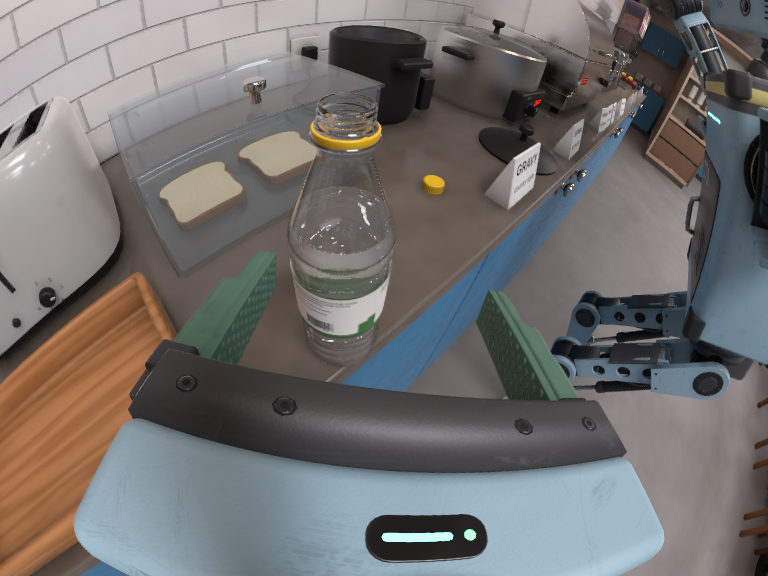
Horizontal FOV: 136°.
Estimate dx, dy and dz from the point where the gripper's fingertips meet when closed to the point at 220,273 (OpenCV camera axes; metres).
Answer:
(-0.175, -0.016, 0.163)

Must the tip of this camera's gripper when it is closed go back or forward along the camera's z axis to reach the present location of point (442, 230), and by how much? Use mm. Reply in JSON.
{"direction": "forward", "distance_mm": 238}

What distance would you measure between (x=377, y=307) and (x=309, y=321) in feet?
0.159

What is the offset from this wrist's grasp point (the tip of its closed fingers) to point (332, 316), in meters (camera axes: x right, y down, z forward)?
(-0.031, 0.017, 0.046)

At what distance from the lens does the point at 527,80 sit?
0.556 metres

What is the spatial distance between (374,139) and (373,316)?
0.406 ft

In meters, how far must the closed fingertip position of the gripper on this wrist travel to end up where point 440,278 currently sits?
0.203

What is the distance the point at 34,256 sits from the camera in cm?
19.2

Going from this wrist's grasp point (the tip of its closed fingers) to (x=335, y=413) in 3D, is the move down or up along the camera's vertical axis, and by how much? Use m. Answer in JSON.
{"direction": "down", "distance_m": 0.023}

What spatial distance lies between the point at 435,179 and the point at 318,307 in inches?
12.22

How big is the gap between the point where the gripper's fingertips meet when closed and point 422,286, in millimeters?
188

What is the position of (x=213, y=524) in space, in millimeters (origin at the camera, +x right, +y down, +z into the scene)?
(-24, 33, 32)

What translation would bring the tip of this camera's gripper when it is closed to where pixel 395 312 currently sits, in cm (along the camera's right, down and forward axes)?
(1.2, 2.3, 16.2)

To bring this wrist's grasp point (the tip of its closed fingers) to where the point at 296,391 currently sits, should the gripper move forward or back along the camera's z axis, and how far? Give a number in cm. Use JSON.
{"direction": "back", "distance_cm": 9.3}

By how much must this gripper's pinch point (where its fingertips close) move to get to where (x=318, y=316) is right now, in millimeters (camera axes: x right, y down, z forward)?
(-41, 18, 51)

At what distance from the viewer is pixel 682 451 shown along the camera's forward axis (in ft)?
3.219

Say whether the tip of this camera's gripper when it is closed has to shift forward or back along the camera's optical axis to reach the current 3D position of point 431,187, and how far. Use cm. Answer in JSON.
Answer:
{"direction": "forward", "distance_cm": 27.0}

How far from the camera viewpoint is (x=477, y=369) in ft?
3.887

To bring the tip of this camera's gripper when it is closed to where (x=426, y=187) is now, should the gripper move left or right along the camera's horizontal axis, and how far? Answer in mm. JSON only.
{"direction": "right", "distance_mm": 59}

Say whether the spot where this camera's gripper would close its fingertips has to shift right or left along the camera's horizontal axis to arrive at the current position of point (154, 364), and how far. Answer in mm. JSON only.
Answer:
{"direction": "left", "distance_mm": 57}
